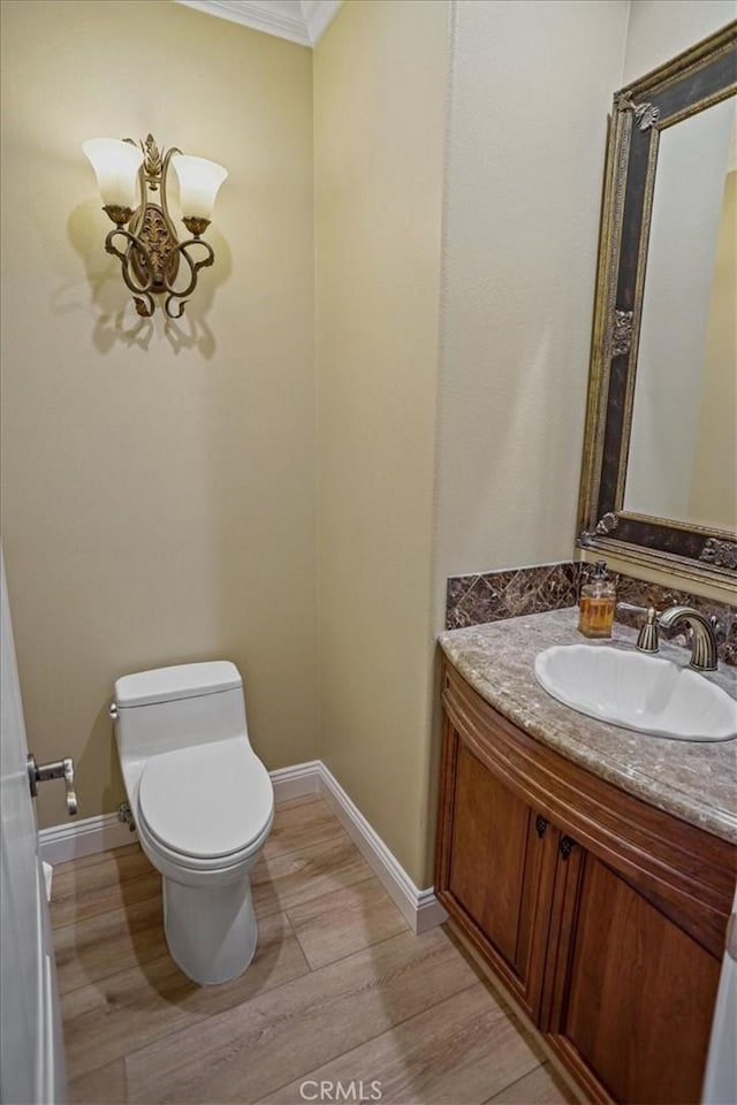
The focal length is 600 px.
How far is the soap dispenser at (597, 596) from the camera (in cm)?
156.8
